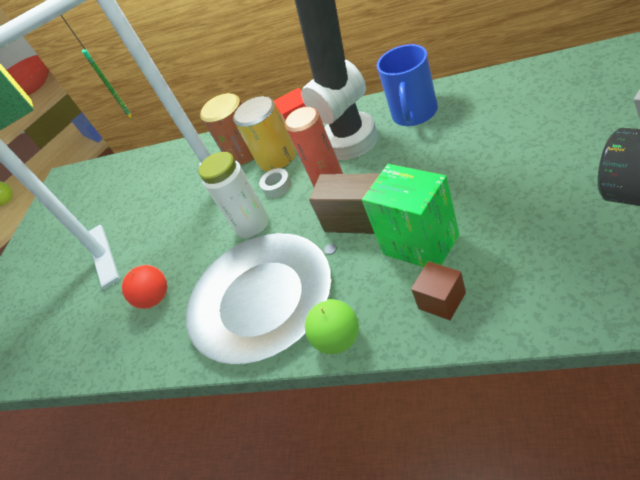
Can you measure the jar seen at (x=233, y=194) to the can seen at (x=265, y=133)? 151 mm.
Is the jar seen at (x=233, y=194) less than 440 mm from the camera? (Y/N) N.
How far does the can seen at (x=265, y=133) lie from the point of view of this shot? 906 mm.
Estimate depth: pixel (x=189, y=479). 1551 mm.
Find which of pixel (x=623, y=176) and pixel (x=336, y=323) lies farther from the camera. Pixel (x=336, y=323).
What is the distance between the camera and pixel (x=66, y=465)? 1715 mm.
